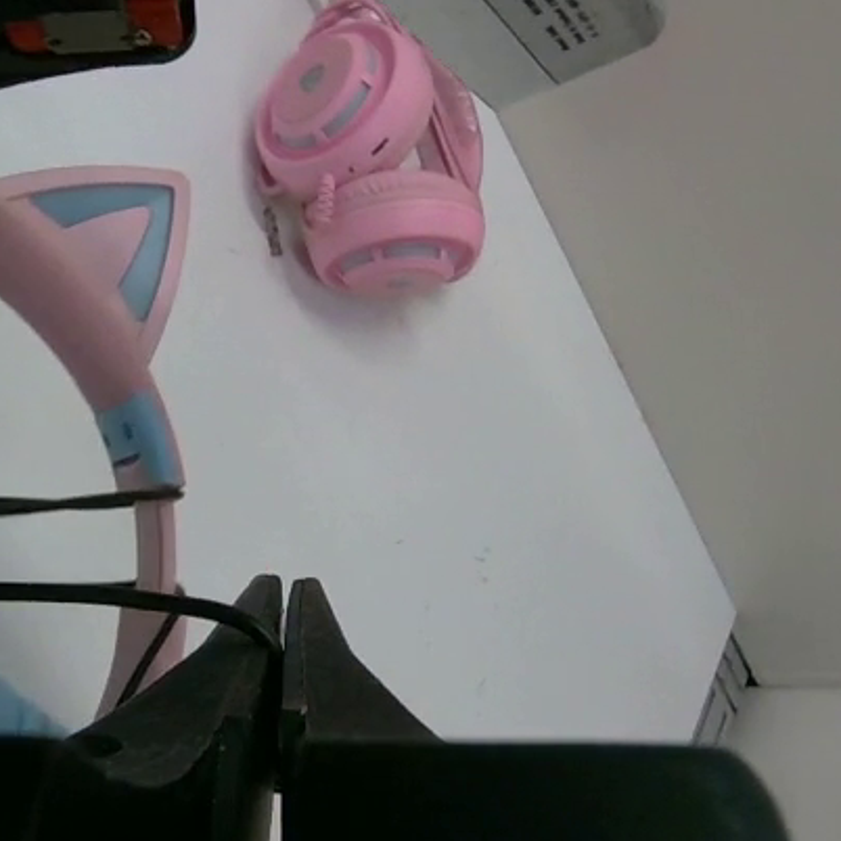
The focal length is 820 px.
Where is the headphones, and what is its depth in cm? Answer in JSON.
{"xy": [362, 97], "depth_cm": 43.1}
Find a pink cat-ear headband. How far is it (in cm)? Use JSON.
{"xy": [78, 247], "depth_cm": 18.8}
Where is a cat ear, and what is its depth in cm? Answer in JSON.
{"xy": [120, 216], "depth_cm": 19.6}
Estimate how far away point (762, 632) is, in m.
0.84
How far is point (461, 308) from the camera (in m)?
0.61
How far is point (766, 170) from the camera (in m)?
0.60
